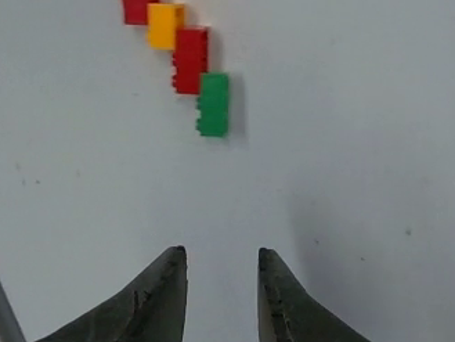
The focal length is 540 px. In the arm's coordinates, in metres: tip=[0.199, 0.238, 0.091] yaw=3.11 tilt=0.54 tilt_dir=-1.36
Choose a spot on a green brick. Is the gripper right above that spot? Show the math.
Green brick: pixel (215, 99)
Spot straight below the gripper: (257, 169)
Gap right in the image: about -0.014 m
Gap up in the image: about 0.032 m
Image right, in the arm's axes = (cos(yaw), sin(yaw)) = (cos(3.11), sin(3.11)) = (-1.000, 0.032)
Image up, in the arm's axes = (-sin(yaw), cos(yaw)) = (-0.032, -1.000)
Move = gap right * image right + gap up * image up = -0.014 * (-1.000, 0.032) + 0.032 * (-0.032, -1.000) = (0.013, -0.032) m
Target = tip + move = (0.199, 0.238) + (0.013, -0.032) = (0.212, 0.206) m
Distance to move = sqrt(0.013^2 + (-0.032)^2) = 0.035 m
Lined up (within 0.02 m)? 0.035 >= 0.02, so no
